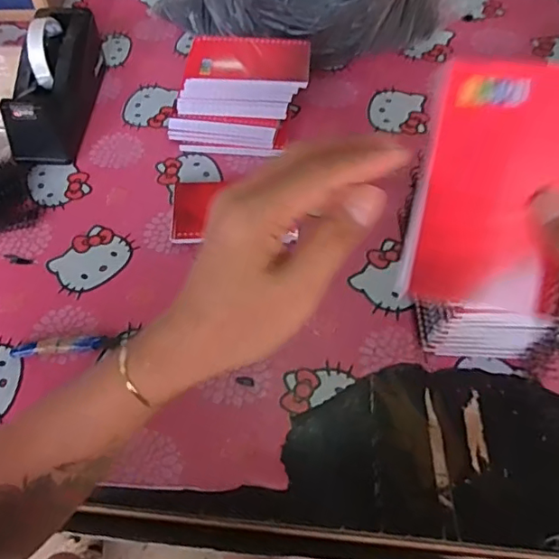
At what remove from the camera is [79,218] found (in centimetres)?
60.4

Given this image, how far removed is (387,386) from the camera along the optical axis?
51.8 centimetres

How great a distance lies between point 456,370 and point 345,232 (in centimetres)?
31.8

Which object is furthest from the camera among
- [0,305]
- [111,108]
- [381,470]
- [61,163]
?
[111,108]

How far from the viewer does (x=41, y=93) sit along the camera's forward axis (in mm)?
593

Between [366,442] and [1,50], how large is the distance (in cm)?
80.0

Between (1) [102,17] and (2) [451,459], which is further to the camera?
(1) [102,17]

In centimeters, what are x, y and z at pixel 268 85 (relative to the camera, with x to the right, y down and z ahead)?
(-1.5, -22.6, 62.4)

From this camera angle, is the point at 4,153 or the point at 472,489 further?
the point at 4,153

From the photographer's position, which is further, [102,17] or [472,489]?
[102,17]

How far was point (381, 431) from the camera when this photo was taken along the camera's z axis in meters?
0.494

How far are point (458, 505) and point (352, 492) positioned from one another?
82 mm

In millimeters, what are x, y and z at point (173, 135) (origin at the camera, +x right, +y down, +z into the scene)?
(-134, -180, 663)

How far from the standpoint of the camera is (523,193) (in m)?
0.306

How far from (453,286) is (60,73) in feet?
1.754

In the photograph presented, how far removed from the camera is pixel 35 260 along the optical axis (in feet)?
1.877

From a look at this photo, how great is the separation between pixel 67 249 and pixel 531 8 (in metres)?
0.762

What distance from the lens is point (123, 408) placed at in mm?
294

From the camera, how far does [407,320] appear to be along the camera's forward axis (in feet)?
1.819

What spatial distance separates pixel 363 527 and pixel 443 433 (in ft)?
0.348

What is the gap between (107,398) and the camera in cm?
29.2

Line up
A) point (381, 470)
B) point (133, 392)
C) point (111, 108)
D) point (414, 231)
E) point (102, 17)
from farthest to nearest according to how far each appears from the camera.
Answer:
1. point (102, 17)
2. point (111, 108)
3. point (381, 470)
4. point (414, 231)
5. point (133, 392)

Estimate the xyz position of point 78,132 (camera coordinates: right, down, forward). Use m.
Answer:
(-0.260, -0.190, 0.667)
